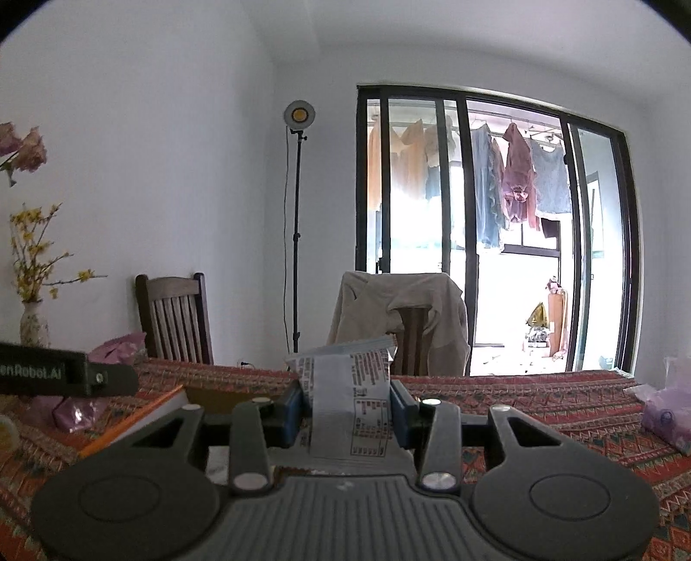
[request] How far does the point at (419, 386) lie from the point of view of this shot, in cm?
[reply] Depth: 62.8 cm.
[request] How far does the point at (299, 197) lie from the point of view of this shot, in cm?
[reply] It's roughly 193.2 cm from the lens.
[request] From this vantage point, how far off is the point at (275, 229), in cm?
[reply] Maybe 196.3 cm.
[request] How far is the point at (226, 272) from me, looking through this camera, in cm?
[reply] Its depth is about 150.8 cm.
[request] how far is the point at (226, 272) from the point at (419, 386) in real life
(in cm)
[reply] I'd say 120.2 cm.
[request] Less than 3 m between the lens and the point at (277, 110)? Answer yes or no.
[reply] Yes.
